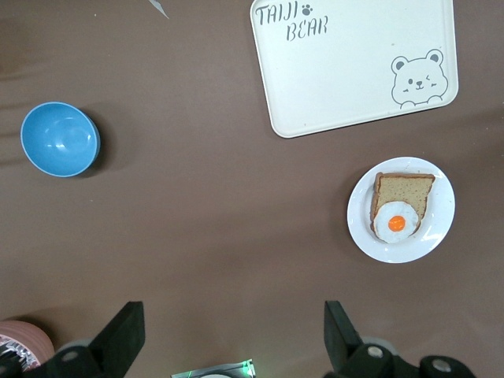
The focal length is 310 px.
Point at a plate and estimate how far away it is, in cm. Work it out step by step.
Position in the image: (436, 224)
Opposite edges: (347, 209), (454, 209)
Apparent size = 454 - 347 = 107 px
Physical size ≈ 21.7 cm
Depth = focal length * physical size / apparent size = 310 * 21.7 / 107 = 62.9 cm
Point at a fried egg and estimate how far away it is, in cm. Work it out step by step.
Position in the image: (396, 220)
Opposite edges: (375, 231), (414, 211)
Apparent size = sqrt((414 - 375)^2 + (231 - 211)^2) = 44 px
Physical size ≈ 8.8 cm
Depth = focal length * physical size / apparent size = 310 * 8.8 / 44 = 62.0 cm
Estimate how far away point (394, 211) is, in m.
0.612
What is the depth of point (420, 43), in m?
0.581
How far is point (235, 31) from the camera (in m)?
0.570
